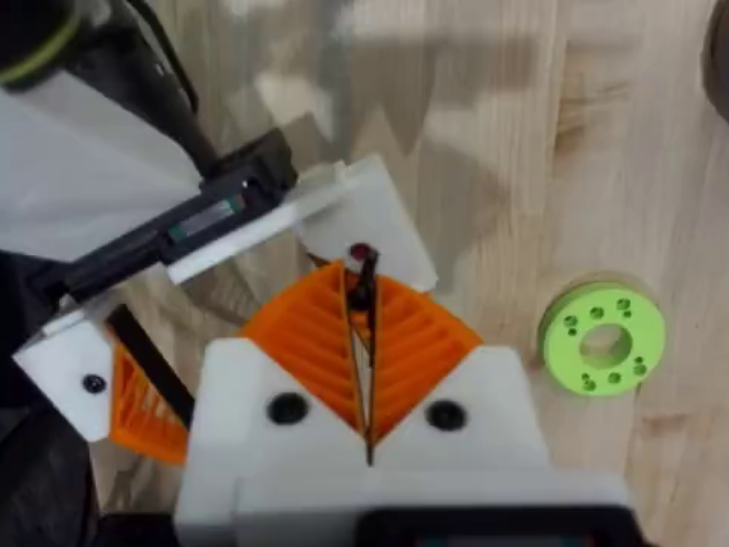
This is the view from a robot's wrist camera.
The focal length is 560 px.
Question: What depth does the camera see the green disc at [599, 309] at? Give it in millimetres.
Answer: 402

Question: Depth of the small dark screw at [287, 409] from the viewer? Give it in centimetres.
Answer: 13.9

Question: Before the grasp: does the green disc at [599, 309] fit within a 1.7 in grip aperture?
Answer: No.

